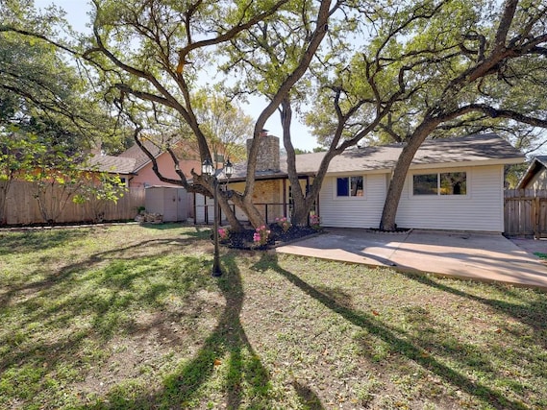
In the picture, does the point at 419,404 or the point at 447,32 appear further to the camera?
the point at 447,32

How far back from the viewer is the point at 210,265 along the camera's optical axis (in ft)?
18.7

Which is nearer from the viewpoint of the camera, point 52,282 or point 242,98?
point 52,282

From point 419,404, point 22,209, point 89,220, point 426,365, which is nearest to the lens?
point 419,404

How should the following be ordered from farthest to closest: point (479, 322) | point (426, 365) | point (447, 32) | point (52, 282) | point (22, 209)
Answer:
1. point (22, 209)
2. point (447, 32)
3. point (52, 282)
4. point (479, 322)
5. point (426, 365)

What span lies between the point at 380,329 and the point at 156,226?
11.9 m

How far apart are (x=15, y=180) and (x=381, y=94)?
14.8 m

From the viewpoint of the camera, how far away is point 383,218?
9.52 metres

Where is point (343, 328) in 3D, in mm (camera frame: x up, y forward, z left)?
(-1398, 3038, -792)

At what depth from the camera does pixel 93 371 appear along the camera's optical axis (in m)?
2.42

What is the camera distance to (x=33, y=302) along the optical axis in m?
3.89

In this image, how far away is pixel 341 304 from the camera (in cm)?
368

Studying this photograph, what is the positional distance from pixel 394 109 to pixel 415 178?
3.55 meters

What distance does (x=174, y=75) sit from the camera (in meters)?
7.96

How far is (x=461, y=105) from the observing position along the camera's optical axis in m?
10.6

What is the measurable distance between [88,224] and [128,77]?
7.05 metres

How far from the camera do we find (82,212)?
40.9 feet

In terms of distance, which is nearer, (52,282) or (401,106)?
(52,282)

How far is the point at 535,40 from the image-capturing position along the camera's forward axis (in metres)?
6.65

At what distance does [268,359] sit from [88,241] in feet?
27.2

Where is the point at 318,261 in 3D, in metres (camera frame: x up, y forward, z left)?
(-1.24, 5.90, -0.99)

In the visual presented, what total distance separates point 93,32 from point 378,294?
30.9ft

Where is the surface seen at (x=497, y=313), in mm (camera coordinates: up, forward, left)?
(-1336, 3302, -2753)
